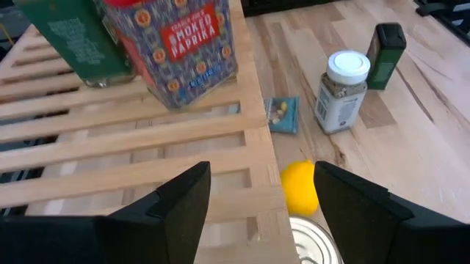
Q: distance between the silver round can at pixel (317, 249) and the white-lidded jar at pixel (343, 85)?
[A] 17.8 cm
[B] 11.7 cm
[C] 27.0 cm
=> A
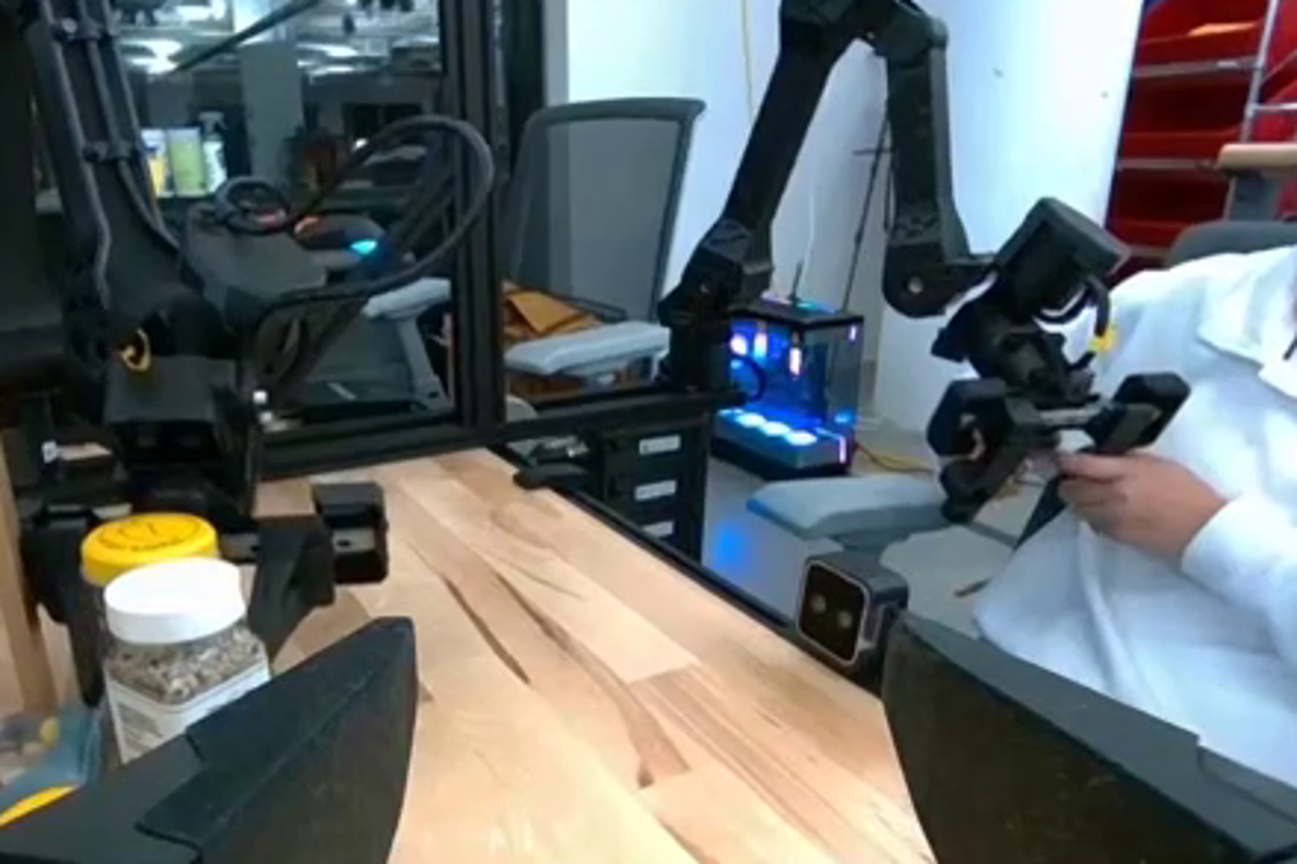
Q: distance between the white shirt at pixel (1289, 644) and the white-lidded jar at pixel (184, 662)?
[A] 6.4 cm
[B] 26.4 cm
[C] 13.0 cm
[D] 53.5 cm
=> D
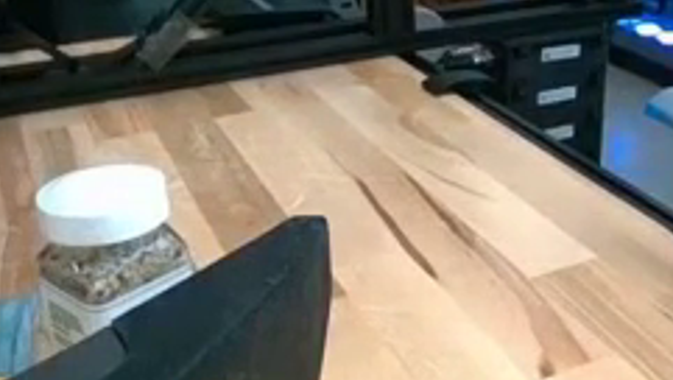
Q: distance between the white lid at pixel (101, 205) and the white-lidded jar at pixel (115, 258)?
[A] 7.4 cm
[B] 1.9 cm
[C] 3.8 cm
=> B
